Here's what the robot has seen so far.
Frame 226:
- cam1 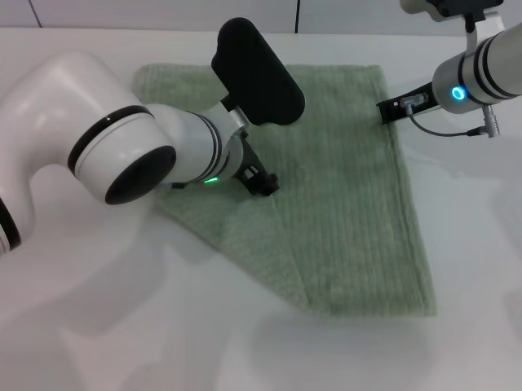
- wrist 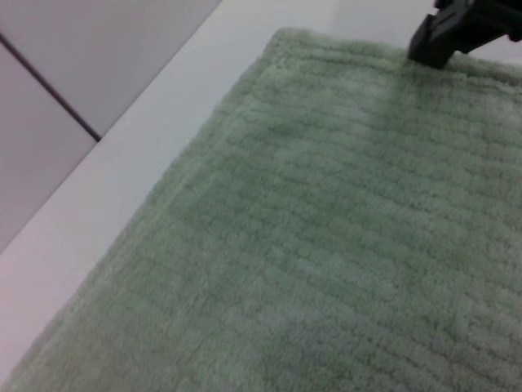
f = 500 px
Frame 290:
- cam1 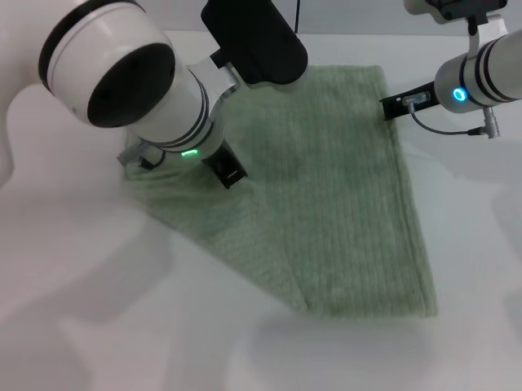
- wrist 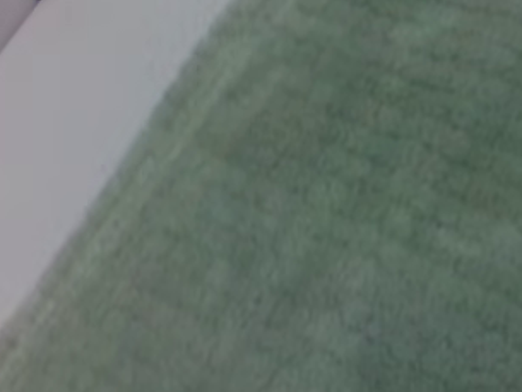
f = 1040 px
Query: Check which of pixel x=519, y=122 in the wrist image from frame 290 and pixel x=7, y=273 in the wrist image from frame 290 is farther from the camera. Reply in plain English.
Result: In terms of distance to the camera, between pixel x=519, y=122 in the wrist image from frame 290 and pixel x=7, y=273 in the wrist image from frame 290 the larger belongs to pixel x=7, y=273 in the wrist image from frame 290.
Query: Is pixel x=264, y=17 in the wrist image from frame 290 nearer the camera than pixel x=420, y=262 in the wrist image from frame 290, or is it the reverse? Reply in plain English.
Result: Of pixel x=264, y=17 in the wrist image from frame 290 and pixel x=420, y=262 in the wrist image from frame 290, the one in front from the camera's view is pixel x=420, y=262 in the wrist image from frame 290.
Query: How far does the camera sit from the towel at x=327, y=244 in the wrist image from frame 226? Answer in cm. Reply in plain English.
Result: The z-distance from the camera to the towel at x=327, y=244 in the wrist image from frame 226 is 22.8 centimetres.
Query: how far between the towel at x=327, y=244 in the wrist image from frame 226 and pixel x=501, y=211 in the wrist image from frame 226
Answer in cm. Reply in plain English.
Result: The distance of the towel at x=327, y=244 in the wrist image from frame 226 from pixel x=501, y=211 in the wrist image from frame 226 is about 7.4 centimetres.
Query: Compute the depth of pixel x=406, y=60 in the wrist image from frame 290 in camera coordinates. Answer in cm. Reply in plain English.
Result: Pixel x=406, y=60 in the wrist image from frame 290 is at a depth of 29.4 centimetres.
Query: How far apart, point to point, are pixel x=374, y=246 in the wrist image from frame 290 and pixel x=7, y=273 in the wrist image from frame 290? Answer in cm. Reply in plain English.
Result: The actual distance between pixel x=374, y=246 in the wrist image from frame 290 and pixel x=7, y=273 in the wrist image from frame 290 is close to 12.0 centimetres.
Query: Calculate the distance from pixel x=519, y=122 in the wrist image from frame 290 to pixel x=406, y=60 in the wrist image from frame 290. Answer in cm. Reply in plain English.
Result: A straight line from pixel x=519, y=122 in the wrist image from frame 290 to pixel x=406, y=60 in the wrist image from frame 290 would be 4.0 centimetres long.
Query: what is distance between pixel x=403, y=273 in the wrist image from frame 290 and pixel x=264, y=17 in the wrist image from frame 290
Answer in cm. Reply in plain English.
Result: The vector from pixel x=403, y=273 in the wrist image from frame 290 to pixel x=264, y=17 in the wrist image from frame 290 has a length of 9.9 centimetres.
